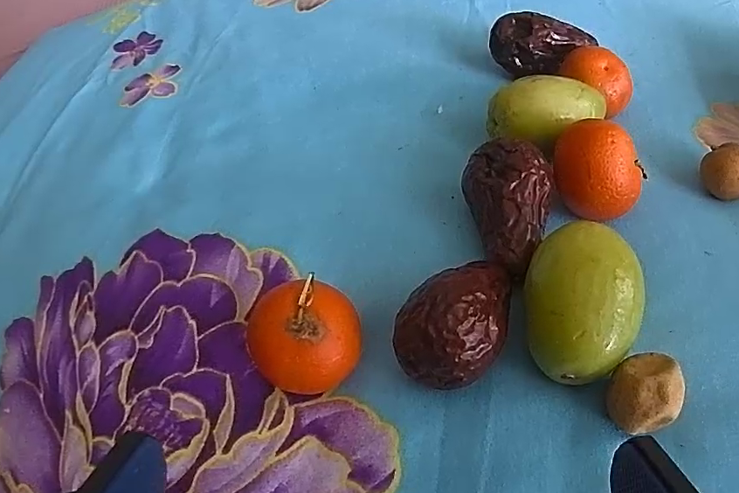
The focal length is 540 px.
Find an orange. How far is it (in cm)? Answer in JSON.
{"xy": [304, 327], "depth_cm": 15.7}
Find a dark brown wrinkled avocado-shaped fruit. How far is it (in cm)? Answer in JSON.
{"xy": [454, 323], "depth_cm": 15.2}
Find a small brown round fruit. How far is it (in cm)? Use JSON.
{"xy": [648, 382], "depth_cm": 14.0}
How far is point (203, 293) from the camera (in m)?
0.197
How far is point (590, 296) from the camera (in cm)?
14.6
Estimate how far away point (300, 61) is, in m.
0.287
